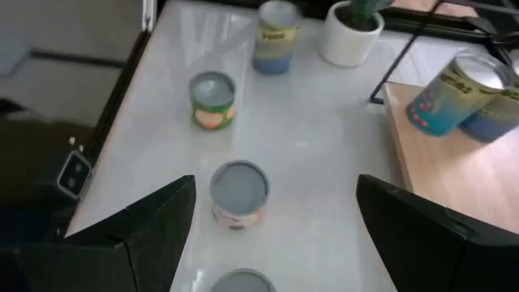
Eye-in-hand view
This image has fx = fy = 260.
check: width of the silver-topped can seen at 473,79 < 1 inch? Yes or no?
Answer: No.
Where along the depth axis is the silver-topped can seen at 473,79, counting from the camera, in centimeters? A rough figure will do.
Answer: Roughly 30 centimeters.
